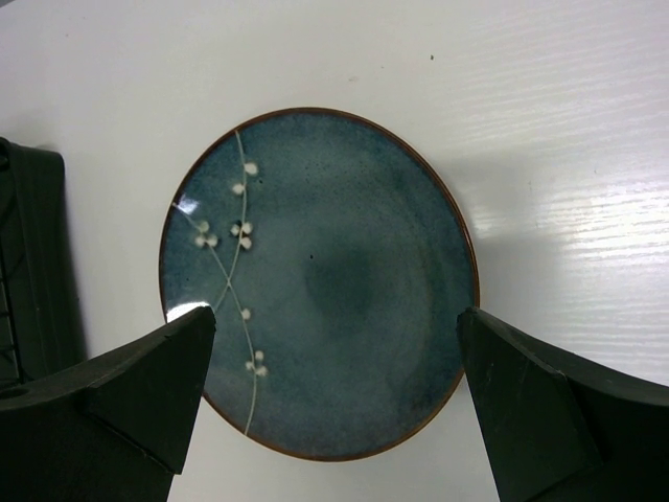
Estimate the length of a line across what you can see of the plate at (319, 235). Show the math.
Physical span ≈ 20.8 cm
Opposite edges: (243, 124), (400, 441)
Apparent span = sqrt((400 - 243)^2 + (441 - 124)^2) = 354 px
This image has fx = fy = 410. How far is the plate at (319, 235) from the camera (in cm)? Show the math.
Depth = focal length * physical span / apparent span = 410 * 20.8 / 354 = 24.1 cm
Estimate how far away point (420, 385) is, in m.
0.229
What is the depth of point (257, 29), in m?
0.270
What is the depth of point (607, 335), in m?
0.207
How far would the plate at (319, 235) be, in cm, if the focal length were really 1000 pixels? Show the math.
Depth = focal length * physical span / apparent span = 1000 * 20.8 / 354 = 58.8 cm
